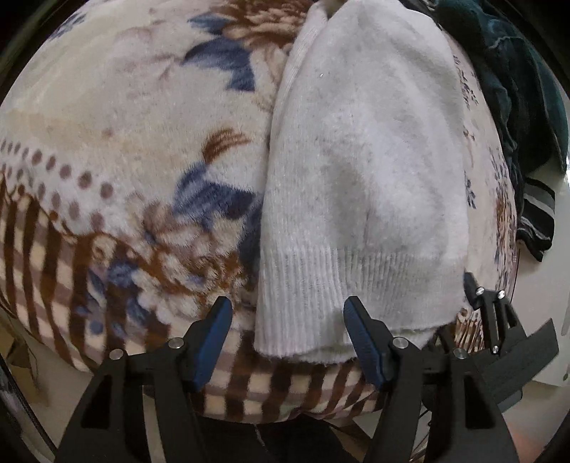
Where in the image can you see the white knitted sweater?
[359, 171]

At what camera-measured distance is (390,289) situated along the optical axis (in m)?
0.149

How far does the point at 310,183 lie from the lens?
13.5 cm

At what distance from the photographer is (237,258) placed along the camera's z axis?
5.99 inches

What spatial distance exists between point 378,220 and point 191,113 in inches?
6.24

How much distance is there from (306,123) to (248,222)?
8.2 centimetres

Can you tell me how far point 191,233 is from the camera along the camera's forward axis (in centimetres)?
13.9

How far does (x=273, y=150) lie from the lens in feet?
0.447

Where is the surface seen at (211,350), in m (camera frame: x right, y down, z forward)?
(-0.033, 0.047, 0.080)

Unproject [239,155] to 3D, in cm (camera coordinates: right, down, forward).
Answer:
(-3.6, -6.2, 14.8)

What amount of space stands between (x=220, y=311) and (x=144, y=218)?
87 mm

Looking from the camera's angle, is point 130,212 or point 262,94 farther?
point 262,94

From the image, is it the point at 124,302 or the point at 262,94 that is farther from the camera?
the point at 262,94

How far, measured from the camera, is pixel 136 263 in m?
0.123

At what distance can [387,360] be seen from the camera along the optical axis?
0.067m

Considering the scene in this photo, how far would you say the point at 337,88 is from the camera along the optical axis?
0.471 ft

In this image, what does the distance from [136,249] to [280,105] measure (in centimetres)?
14.9
